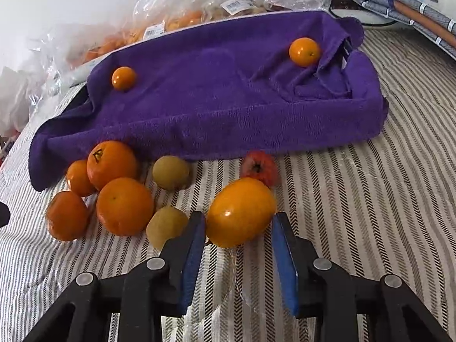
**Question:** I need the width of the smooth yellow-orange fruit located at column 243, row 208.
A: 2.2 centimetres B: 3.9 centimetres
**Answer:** B

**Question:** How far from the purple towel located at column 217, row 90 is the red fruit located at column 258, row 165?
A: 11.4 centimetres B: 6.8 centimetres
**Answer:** A

